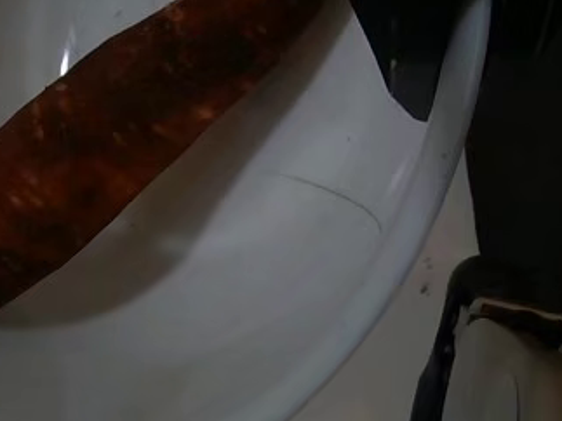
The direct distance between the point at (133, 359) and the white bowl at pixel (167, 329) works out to 0.3 inches.
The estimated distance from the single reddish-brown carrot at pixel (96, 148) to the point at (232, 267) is 1.3 inches.
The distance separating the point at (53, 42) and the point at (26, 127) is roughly 1.7 inches.
